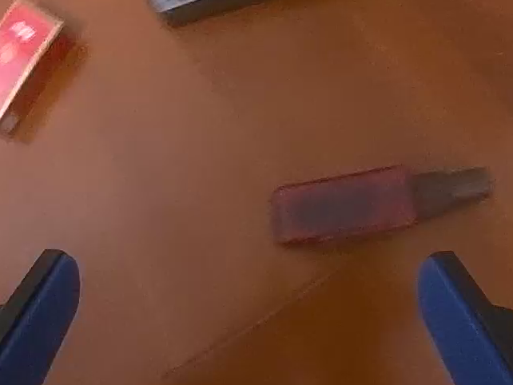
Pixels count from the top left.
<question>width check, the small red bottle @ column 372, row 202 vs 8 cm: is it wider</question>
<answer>No.</answer>
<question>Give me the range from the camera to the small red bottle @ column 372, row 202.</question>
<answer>9.3 in.</answer>
